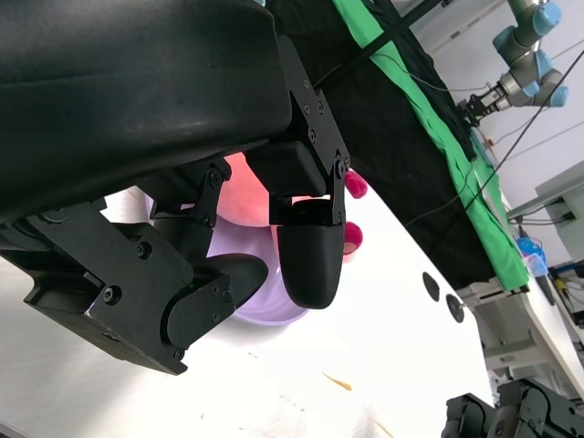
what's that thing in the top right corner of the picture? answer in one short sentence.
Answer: it's a grey robot arm with light blue joint caps.
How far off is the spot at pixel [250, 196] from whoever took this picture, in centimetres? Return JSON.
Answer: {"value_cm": 29.3}
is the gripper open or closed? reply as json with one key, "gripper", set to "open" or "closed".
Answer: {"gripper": "open"}
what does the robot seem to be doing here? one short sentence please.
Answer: it seems to be handling some colorful dishes on a white table.
